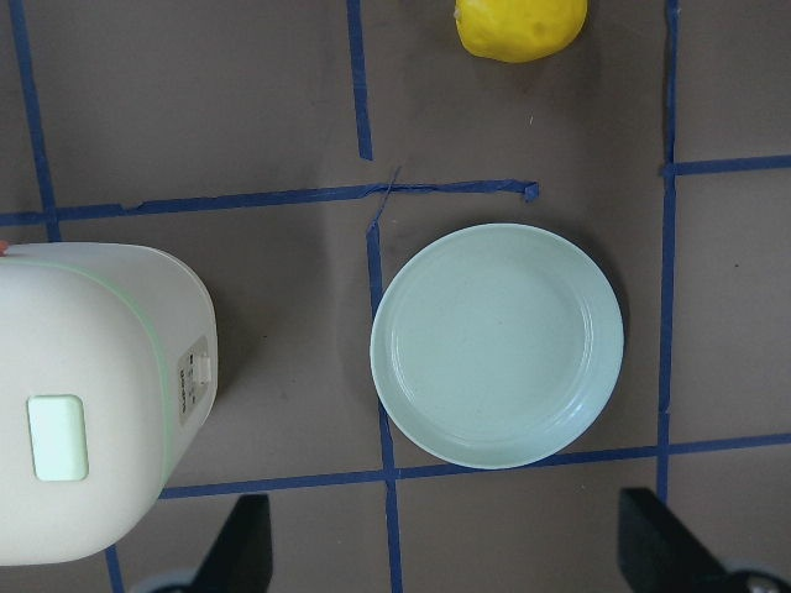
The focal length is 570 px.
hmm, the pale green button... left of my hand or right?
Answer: Left
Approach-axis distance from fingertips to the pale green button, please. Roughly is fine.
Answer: About 0.12 meters
